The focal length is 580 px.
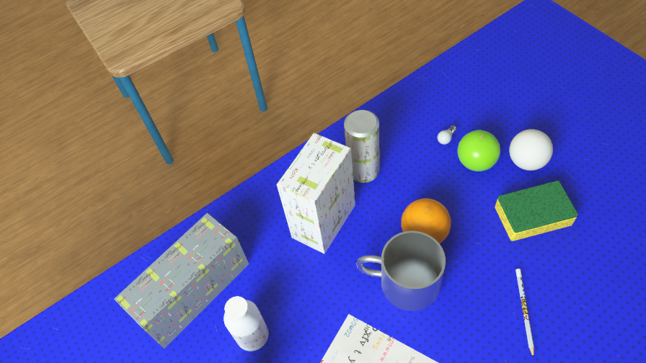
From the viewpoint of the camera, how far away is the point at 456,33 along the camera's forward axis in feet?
7.25

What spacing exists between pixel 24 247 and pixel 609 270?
1709 millimetres

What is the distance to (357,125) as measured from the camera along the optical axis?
2.849 feet

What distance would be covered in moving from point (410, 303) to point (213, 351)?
0.961 feet

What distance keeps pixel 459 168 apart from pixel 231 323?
0.46 metres

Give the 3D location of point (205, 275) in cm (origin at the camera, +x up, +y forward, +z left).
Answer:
(-13.3, 82.0, 16.7)

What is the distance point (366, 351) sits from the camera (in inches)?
32.23

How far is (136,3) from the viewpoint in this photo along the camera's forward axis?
1753mm

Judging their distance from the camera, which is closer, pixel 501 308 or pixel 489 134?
pixel 501 308

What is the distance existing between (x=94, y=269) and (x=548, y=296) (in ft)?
4.63

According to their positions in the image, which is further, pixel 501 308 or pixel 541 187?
pixel 541 187

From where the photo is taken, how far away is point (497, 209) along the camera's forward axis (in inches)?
36.04

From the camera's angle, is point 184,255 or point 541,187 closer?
point 184,255

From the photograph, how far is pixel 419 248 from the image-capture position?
0.86 metres

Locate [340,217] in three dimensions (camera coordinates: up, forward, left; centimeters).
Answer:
(-5.6, 90.3, -2.8)

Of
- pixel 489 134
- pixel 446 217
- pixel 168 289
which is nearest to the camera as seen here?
pixel 168 289

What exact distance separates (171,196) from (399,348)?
1270 millimetres

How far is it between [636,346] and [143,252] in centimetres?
74.1

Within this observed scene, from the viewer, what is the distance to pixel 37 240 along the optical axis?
6.133ft

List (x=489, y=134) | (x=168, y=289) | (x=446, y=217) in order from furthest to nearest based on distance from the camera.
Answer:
(x=489, y=134) > (x=446, y=217) > (x=168, y=289)

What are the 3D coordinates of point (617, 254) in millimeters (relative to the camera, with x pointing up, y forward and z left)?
(-109, 865, -440)

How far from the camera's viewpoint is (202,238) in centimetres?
83.2

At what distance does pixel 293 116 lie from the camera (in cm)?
205.8
